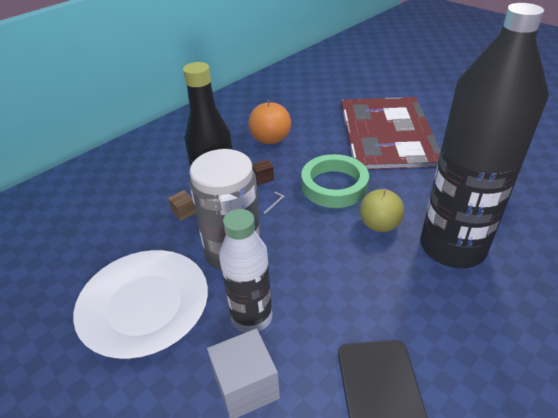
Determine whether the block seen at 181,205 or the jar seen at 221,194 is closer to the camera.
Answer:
the jar
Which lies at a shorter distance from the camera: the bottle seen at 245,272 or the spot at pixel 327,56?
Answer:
the bottle seen at 245,272
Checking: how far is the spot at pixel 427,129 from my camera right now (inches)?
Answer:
around 32.5 inches
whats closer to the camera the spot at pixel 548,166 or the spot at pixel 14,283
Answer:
the spot at pixel 14,283
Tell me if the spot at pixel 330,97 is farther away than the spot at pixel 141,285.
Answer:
yep
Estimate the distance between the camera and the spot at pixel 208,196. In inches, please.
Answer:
around 20.7 inches
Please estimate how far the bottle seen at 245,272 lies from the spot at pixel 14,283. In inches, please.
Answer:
around 13.7 inches
